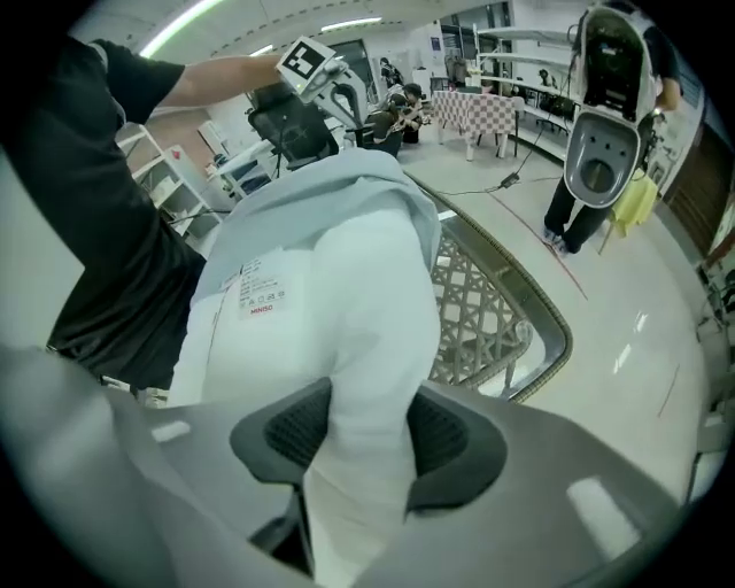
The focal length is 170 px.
distance camera to the spot at [496, 215]: 112.0 cm
the spot at [485, 247]/the spot at [278, 142] farther from lens: the spot at [278, 142]
the spot at [278, 142] → the spot at [482, 366] length: 140.6 cm
the spot at [446, 167] z-depth: 158.8 cm
